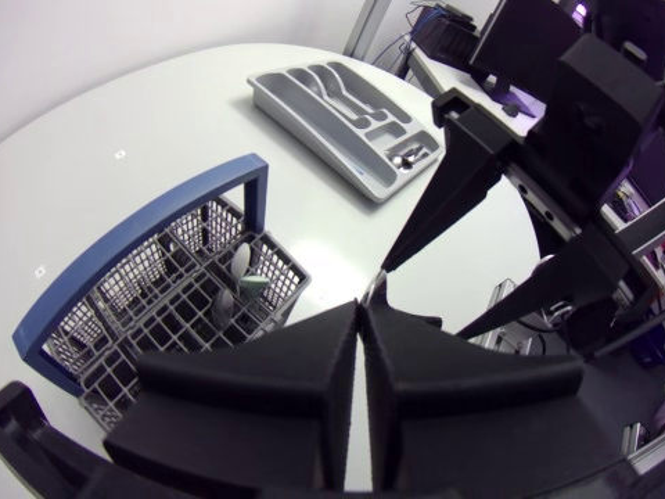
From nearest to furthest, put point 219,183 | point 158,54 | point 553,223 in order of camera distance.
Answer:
point 553,223 < point 219,183 < point 158,54

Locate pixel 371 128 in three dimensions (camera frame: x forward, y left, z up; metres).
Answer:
(0.571, -0.074, 0.234)

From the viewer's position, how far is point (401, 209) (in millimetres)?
538

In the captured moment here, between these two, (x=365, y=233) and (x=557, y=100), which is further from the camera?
(x=365, y=233)

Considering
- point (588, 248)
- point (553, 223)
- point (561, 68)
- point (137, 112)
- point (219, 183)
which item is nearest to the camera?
point (561, 68)

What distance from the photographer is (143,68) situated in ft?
1.811

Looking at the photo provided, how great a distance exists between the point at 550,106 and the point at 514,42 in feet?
4.017

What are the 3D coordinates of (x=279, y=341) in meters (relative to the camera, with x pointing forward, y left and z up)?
(0.063, 0.011, -0.019)

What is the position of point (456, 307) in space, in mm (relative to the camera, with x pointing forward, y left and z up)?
(457, -191, -92)

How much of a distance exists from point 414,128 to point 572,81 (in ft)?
1.965

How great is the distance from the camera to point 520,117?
1133 mm

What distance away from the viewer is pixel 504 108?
107.0cm

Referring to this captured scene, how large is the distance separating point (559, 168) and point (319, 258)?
1.134 feet

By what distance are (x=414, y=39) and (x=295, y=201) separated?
1189 mm

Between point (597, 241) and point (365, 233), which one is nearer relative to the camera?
point (597, 241)

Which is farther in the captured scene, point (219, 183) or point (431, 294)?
point (431, 294)

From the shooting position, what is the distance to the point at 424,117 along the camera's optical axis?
0.773 m

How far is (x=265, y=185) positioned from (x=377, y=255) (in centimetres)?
26.9

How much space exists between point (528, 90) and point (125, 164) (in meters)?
1.502

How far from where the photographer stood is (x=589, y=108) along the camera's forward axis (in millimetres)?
82

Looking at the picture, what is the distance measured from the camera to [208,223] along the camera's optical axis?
0.928 ft

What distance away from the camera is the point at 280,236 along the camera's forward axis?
435 millimetres

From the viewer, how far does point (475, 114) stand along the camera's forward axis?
137 millimetres
